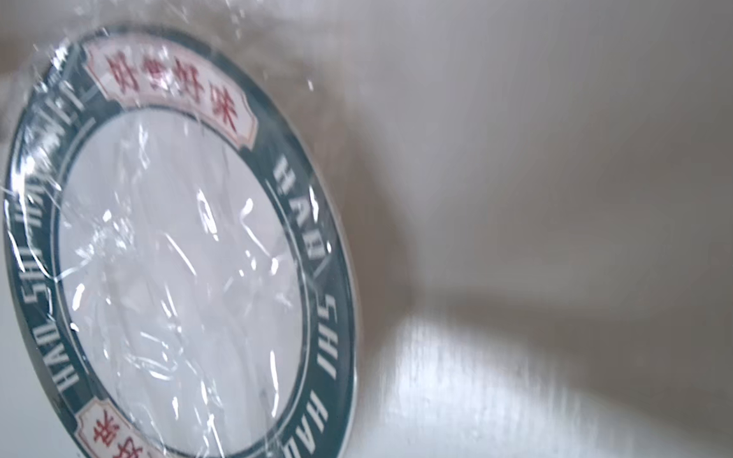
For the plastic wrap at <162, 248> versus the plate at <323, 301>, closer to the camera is the plate.
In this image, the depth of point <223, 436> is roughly 16.6cm.
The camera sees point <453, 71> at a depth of 11.5cm.
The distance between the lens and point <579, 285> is 11.2cm.
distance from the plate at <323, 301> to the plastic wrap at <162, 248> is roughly 7.1cm
